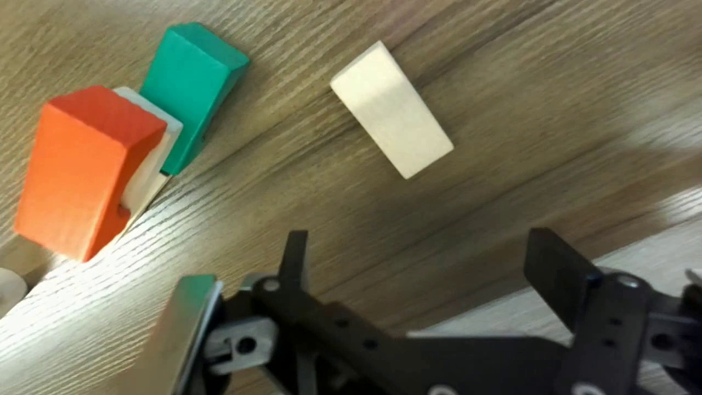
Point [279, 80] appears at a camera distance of 19.5 centimeters.
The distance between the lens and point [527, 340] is 9.0 centimeters.
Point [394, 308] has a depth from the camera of 26.0 centimeters.
